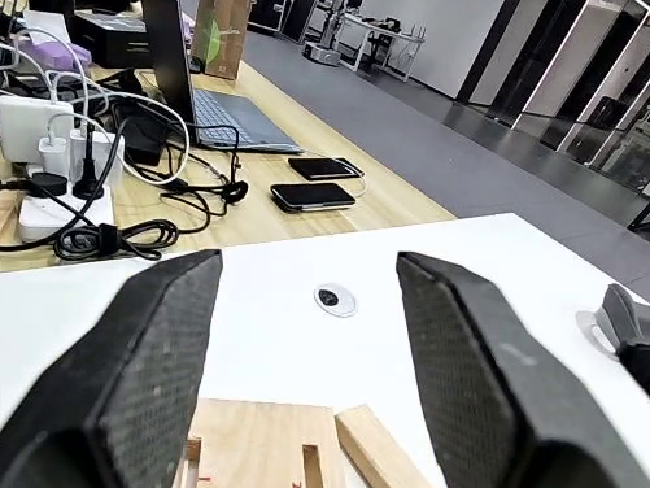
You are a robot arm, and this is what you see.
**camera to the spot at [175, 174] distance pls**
24.6 in

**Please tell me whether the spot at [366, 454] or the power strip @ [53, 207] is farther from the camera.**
the power strip @ [53, 207]

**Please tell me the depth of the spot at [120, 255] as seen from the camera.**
17.4 in

